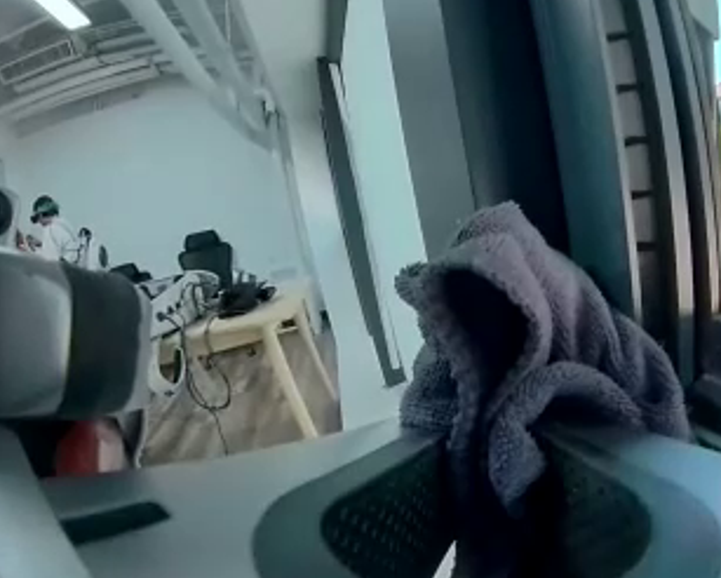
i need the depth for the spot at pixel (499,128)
3.6 in

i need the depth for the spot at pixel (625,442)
2.5 in

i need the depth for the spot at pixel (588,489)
2.5 in

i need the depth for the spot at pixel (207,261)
146.8 in

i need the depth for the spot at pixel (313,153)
105.0 in

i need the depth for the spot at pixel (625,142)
2.7 in

